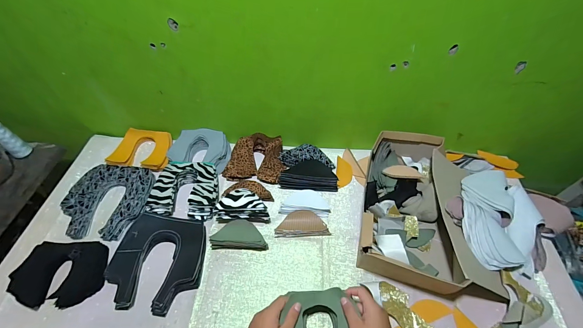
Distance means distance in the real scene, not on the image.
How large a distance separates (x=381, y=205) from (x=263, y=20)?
1.540ft

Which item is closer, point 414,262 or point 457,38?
point 457,38

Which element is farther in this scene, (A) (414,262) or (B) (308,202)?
(B) (308,202)

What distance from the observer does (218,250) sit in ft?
1.961

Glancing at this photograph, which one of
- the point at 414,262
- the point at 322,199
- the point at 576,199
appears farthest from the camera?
the point at 576,199

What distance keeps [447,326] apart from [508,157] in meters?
0.504

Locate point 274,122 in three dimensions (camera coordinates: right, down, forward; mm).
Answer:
(-46, -112, 725)

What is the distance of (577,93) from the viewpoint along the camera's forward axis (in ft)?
1.893

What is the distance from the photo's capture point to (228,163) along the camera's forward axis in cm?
73.5

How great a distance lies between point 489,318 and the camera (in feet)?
1.694

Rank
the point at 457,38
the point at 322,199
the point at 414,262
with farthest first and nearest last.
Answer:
the point at 322,199
the point at 414,262
the point at 457,38

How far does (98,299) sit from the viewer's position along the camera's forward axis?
1.784 feet

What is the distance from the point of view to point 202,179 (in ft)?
2.149

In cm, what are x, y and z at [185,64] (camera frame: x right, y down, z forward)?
(-23.2, -21.8, 59.5)

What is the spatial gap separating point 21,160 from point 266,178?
0.685 m

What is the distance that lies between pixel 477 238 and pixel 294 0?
0.583m

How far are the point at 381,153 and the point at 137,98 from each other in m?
0.643

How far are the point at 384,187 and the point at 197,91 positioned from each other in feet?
1.680

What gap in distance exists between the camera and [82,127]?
81.0 cm

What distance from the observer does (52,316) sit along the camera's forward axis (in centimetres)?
51.7

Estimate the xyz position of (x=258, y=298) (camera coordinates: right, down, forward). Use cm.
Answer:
(-6.7, 27.2, 54.1)

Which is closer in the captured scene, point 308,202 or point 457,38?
point 457,38

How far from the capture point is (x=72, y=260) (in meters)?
0.561
